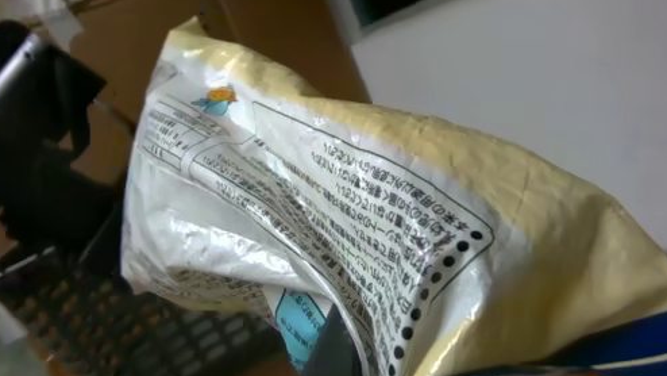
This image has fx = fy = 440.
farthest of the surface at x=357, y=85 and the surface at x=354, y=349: surface at x=357, y=85
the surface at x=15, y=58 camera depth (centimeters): 30.8
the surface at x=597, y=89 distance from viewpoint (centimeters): 47.4
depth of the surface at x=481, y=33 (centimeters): 61.1
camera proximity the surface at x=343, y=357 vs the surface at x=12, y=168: surface at x=343, y=357
